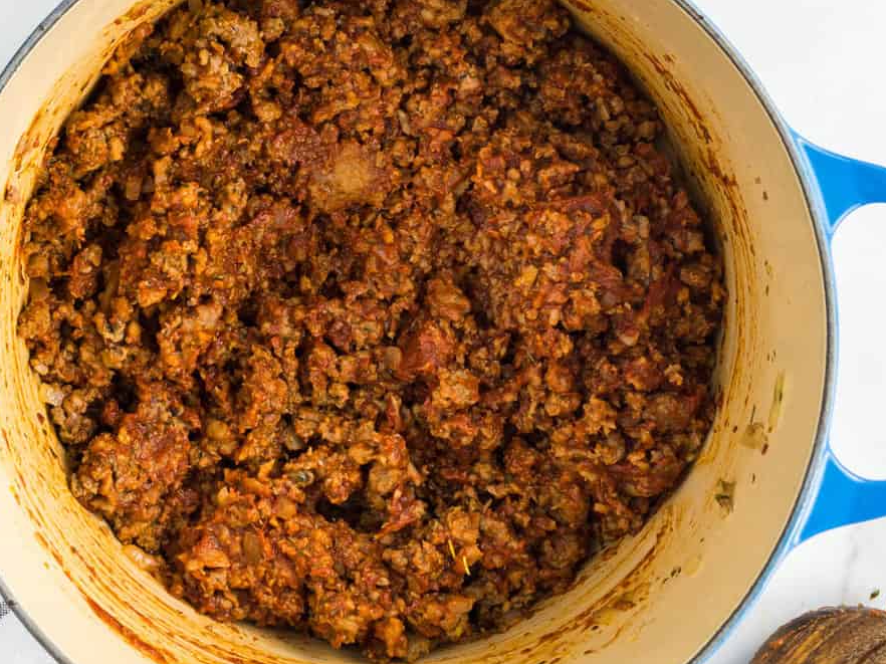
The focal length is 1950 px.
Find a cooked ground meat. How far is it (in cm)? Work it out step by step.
Position in the image: (367, 304)
Opposite edges: (101, 76), (638, 527)
Apparent size = √((638 − 101)² + (527 − 76)²) = 701 px
Physical size ≈ 21.3 cm
Depth = focal length × physical size ÷ apparent size = 1950 × 21.3 ÷ 701 = 59.3 cm
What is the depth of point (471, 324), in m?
0.59
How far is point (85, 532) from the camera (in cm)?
58.0
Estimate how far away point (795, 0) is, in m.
0.66
